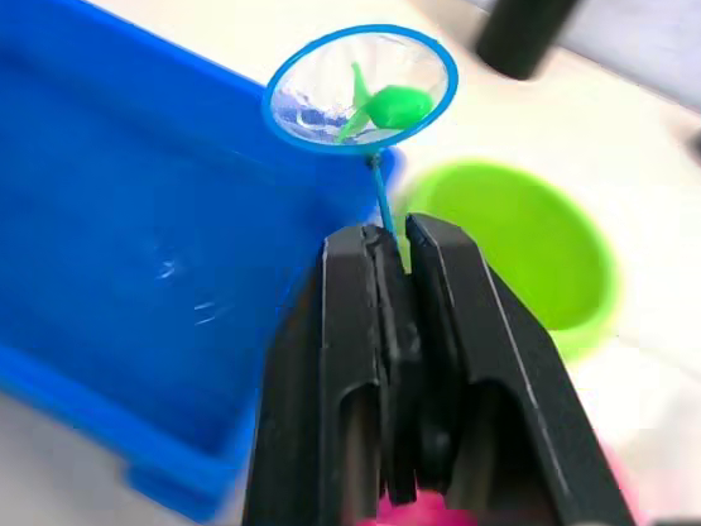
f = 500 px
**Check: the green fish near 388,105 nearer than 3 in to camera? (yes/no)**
No

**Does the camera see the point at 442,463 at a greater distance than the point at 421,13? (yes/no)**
No

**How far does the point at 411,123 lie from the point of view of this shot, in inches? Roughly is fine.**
7 in

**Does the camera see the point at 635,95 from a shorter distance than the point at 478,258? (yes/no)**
No

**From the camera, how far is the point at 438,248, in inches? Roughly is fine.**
3 in

